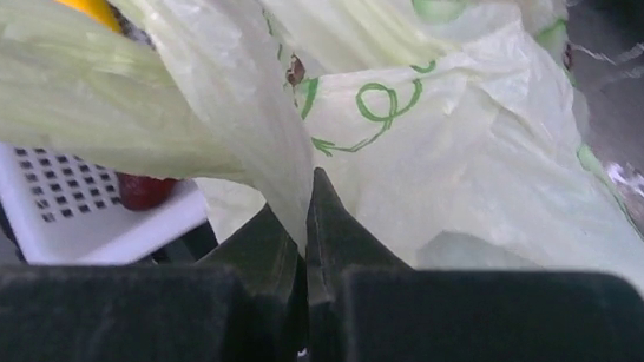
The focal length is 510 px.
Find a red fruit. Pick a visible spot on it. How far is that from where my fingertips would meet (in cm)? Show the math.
Where the fingertips would meet: pixel (304, 177), depth ≈ 14.9 cm
Red fruit: pixel (145, 191), depth ≈ 37.7 cm
Forward = object depth - fingertip depth = 37.7 - 14.9 = 22.8 cm
Right of the fingertips ≈ -12.0 cm
Down from the fingertips ≈ 4.0 cm
Straight-line distance = sqrt(forward^2 + right^2 + down^2) = sqrt(22.8^2 + (-12.0)^2 + 4.0^2) = 26.1 cm
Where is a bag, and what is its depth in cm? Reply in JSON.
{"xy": [433, 142], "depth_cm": 21.4}
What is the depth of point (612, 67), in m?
0.325
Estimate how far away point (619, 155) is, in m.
0.321
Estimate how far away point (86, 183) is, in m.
0.388
